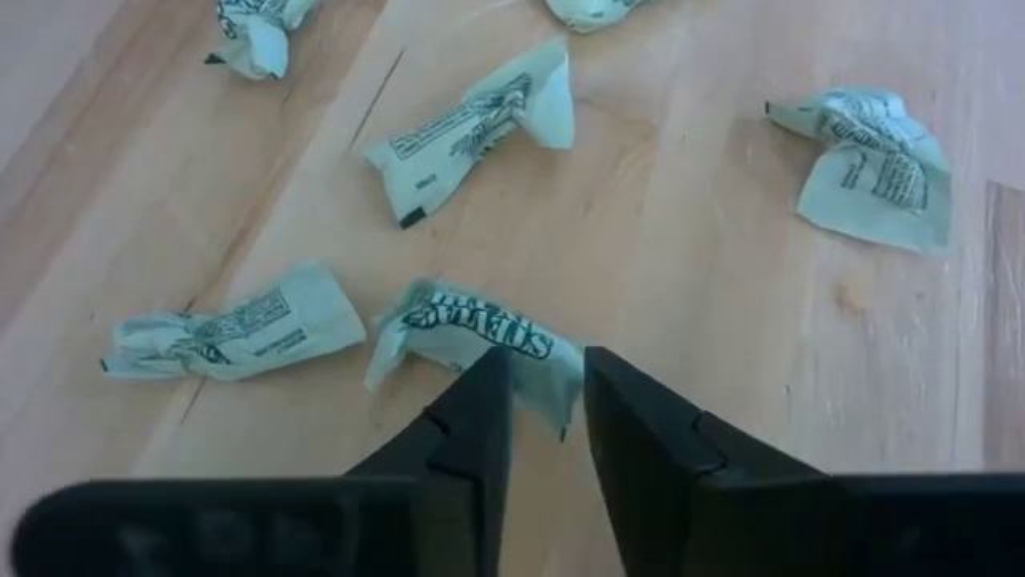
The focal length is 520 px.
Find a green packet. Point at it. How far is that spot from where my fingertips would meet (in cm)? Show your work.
Where the fingertips would meet: pixel (560, 373), depth ≈ 10.9 cm
Green packet: pixel (876, 186), depth ≈ 12.9 cm
Forward = object depth − fingertip depth = 12.9 − 10.9 = 2.0 cm
Right of the fingertips ≈ 8.1 cm
Down from the fingertips ≈ -4.3 cm
Total distance = √(forward² + right² + down²) = √(2.0² + 8.1² + (-4.3)²) = 9.4 cm
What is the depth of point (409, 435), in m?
0.068
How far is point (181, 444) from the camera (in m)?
0.111
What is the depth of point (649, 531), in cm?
7.3
